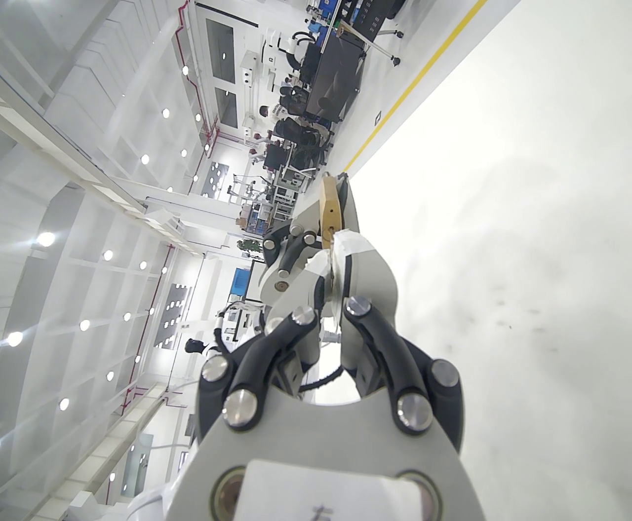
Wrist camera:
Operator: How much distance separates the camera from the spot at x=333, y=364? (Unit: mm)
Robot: 571 mm
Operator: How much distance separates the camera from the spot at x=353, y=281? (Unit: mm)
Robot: 116 mm
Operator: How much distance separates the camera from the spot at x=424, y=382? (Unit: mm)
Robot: 81 mm
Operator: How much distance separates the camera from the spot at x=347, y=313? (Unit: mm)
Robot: 102 mm
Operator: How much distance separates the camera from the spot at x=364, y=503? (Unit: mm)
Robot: 50 mm
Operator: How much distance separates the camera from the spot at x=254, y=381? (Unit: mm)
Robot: 75 mm
